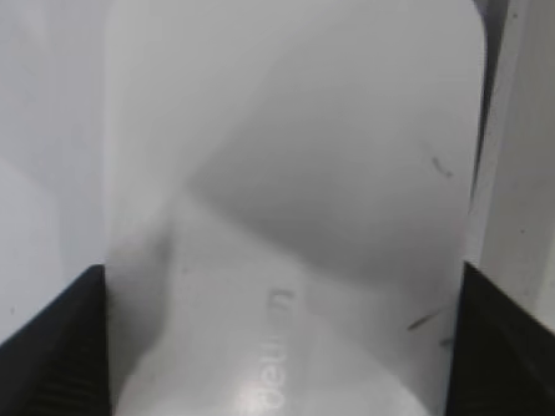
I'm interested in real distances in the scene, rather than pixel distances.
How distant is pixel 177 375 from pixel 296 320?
0.074 ft

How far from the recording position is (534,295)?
156 millimetres

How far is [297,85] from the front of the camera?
0.095m

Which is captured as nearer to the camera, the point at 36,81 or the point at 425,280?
the point at 425,280

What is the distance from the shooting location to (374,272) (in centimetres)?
10.1

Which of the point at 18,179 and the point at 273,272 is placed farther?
the point at 18,179

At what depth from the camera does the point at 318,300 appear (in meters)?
0.102

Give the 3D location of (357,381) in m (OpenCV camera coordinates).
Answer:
(0.013, 0.029, 0.105)

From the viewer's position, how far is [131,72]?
95 mm

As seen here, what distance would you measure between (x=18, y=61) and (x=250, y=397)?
3.39 inches

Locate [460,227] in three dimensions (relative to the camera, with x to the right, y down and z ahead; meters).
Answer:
(0.030, 0.003, 0.099)

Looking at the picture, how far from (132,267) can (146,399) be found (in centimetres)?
2.4

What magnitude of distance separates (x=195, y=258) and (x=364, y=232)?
28 mm

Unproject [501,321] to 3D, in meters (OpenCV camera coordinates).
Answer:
(0.034, 0.017, 0.094)

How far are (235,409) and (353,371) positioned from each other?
2.1 cm

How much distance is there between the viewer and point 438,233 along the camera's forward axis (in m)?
0.099

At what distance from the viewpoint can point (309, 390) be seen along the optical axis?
106 millimetres

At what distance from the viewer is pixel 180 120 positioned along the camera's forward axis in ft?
0.317

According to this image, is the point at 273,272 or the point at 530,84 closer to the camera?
the point at 273,272

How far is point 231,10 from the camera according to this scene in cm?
9.3
